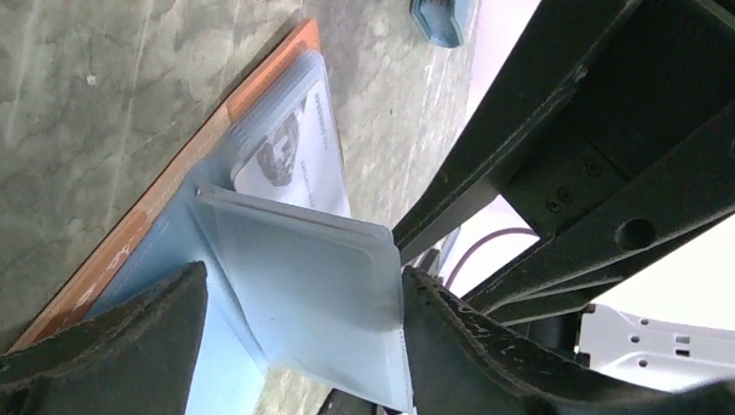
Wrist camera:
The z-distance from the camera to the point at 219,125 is 0.154 metres.
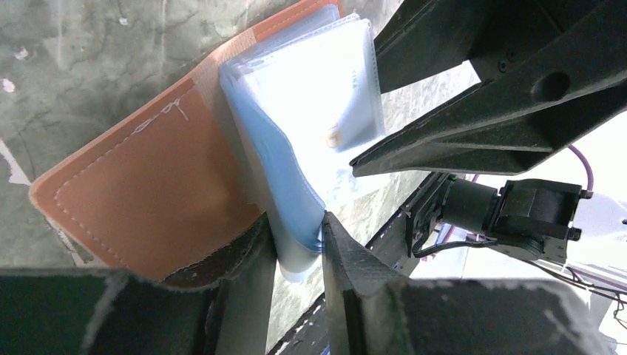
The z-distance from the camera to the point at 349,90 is 0.140 metres.
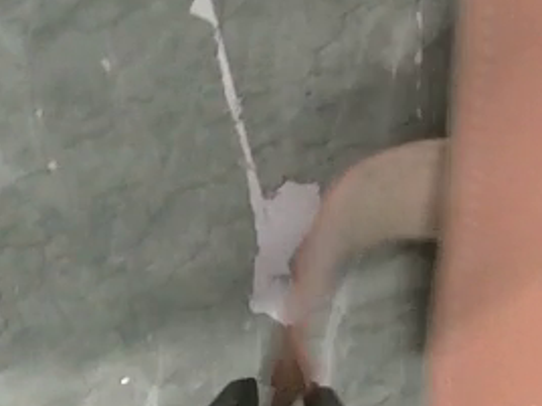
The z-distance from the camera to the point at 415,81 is 0.166 metres.
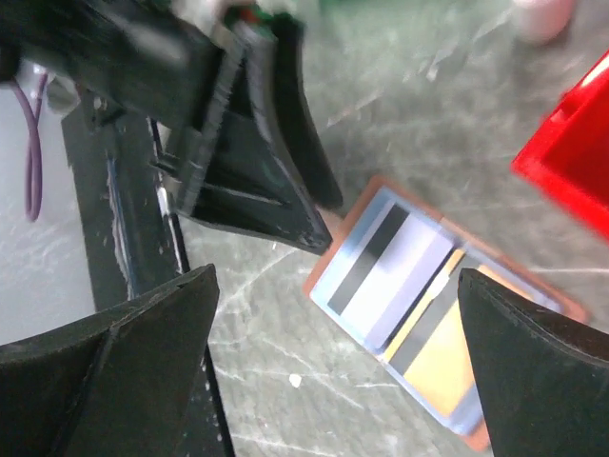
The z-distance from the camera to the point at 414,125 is 0.284 metres.
